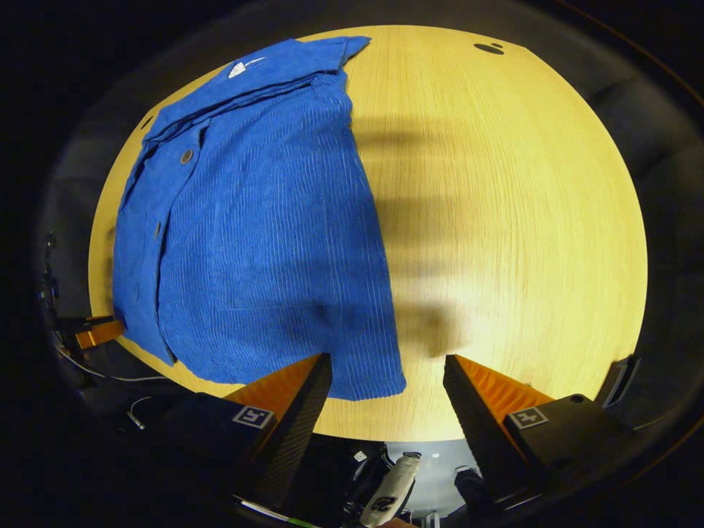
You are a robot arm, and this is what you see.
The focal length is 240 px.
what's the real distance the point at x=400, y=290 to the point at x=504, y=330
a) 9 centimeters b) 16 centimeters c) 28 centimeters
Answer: a
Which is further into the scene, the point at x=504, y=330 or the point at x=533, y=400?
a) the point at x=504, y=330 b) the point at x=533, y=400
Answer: a
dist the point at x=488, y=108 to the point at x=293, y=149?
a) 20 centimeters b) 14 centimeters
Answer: a
